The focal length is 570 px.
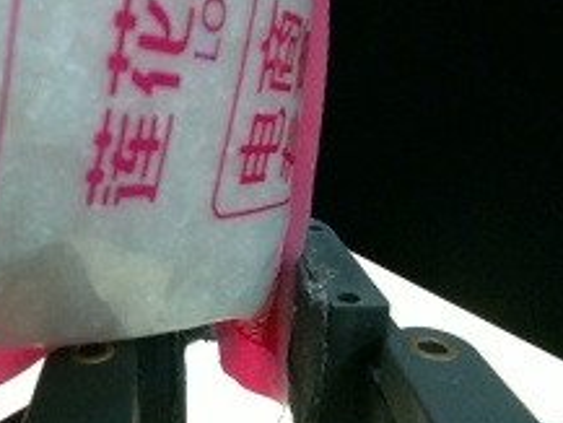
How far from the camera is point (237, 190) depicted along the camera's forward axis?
71mm

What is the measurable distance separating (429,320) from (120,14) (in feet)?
0.962

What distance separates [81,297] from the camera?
0.211 ft

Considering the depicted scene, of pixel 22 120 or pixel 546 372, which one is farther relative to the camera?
pixel 546 372

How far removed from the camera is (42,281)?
6.0cm

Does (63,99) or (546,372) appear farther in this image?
(546,372)

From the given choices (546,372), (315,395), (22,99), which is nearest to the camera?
(22,99)

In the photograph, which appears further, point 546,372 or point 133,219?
point 546,372

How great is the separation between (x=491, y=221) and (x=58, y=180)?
341mm

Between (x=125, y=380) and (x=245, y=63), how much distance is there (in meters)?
0.039

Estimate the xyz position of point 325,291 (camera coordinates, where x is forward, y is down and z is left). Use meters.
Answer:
(0.078, 0.011, -0.006)

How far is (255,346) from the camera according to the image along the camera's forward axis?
0.297ft

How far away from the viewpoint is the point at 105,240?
0.062 m

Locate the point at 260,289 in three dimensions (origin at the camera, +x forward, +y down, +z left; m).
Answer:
(0.083, 0.011, 0.003)

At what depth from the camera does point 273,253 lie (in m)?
0.082

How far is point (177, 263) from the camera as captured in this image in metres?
0.071

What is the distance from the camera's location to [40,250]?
5.8 cm

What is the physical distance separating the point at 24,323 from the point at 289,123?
41mm

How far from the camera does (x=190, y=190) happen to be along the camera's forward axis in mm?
66

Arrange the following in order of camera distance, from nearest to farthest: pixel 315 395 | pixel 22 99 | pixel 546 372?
pixel 22 99 → pixel 315 395 → pixel 546 372

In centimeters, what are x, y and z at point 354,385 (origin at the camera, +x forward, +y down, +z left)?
(7.9, 2.4, -1.0)
